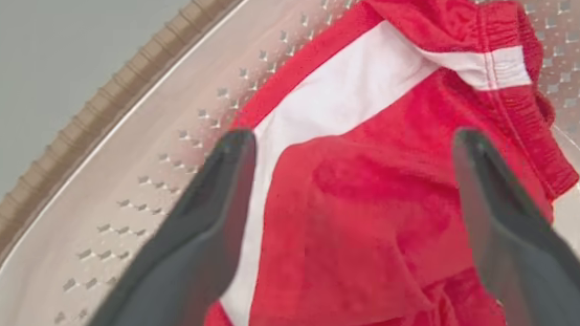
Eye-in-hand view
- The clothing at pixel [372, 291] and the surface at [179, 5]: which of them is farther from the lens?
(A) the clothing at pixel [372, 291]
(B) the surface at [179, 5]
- B
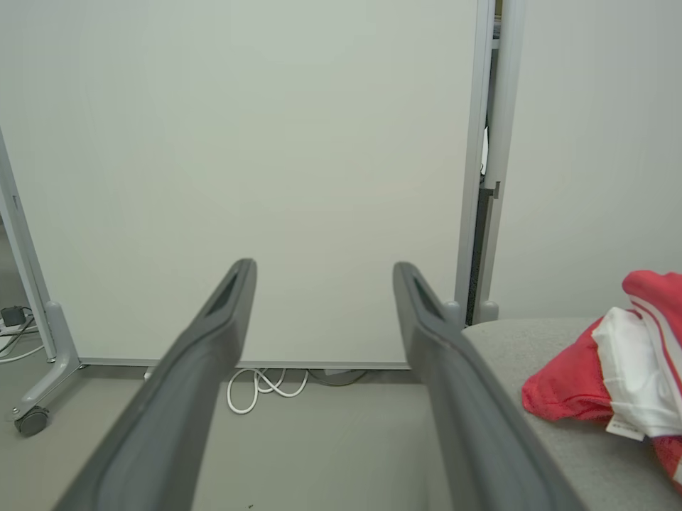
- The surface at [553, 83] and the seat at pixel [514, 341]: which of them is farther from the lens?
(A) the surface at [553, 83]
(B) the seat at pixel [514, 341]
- A
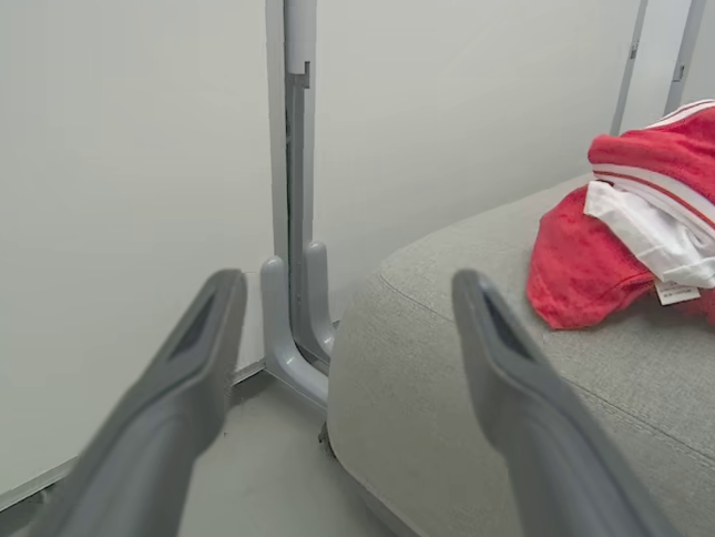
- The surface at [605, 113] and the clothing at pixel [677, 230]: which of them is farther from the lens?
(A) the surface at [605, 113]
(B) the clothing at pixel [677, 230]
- A
